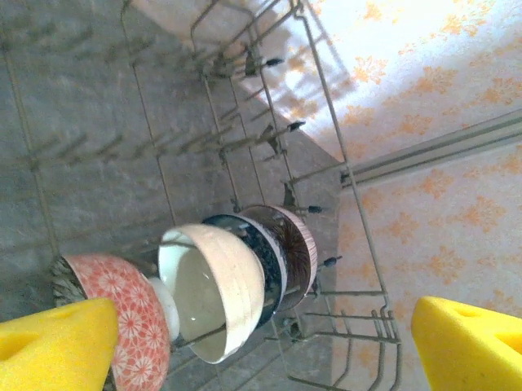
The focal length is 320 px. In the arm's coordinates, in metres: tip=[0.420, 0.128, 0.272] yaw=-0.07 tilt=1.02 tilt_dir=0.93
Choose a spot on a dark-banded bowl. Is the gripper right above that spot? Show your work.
Dark-banded bowl: pixel (269, 253)
Spot straight below the gripper: (124, 310)
Offset right in the image ~ 0.125 m
Offset up in the image ~ 0.047 m
Image right, in the arm's axes = (cos(yaw), sin(yaw)) = (cos(-0.07), sin(-0.07)) = (0.998, -0.070)
Image up, in the arm's axes = (-sin(yaw), cos(yaw)) = (0.070, 0.998)
Move = offset right * image right + offset up * image up = 0.125 * (0.998, -0.070) + 0.047 * (0.070, 0.998) = (0.128, 0.038) m
Target = tip + move = (0.420, 0.128) + (0.128, 0.038) = (0.548, 0.166) m
Distance to move = sqrt(0.128**2 + 0.038**2) = 0.134 m
Lined up (within 0.02 m)? 0.134 >= 0.02, so no
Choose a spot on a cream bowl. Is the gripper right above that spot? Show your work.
Cream bowl: pixel (224, 281)
Spot straight below the gripper: (124, 310)
Offset right in the image ~ 0.068 m
Offset up in the image ~ 0.019 m
Image right, in the arm's axes = (cos(yaw), sin(yaw)) = (cos(-0.07), sin(-0.07)) = (0.998, -0.070)
Image up, in the arm's axes = (-sin(yaw), cos(yaw)) = (0.070, 0.998)
Move = offset right * image right + offset up * image up = 0.068 * (0.998, -0.070) + 0.019 * (0.070, 0.998) = (0.069, 0.014) m
Target = tip + move = (0.420, 0.128) + (0.069, 0.014) = (0.489, 0.142) m
Distance to move = sqrt(0.069**2 + 0.014**2) = 0.070 m
Lined up (within 0.02 m)? 0.070 >= 0.02, so no
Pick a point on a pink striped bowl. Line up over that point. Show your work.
Pink striped bowl: pixel (303, 245)
Spot straight below the gripper: (124, 310)
Offset right in the image ~ 0.159 m
Offset up in the image ~ 0.056 m
Image right, in the arm's axes = (cos(yaw), sin(yaw)) = (cos(-0.07), sin(-0.07)) = (0.998, -0.070)
Image up, in the arm's axes = (-sin(yaw), cos(yaw)) = (0.070, 0.998)
Move = offset right * image right + offset up * image up = 0.159 * (0.998, -0.070) + 0.056 * (0.070, 0.998) = (0.163, 0.045) m
Target = tip + move = (0.420, 0.128) + (0.163, 0.045) = (0.583, 0.173) m
Distance to move = sqrt(0.163**2 + 0.045**2) = 0.169 m
Lined up already (within 0.02 m)? 0.169 >= 0.02, so no
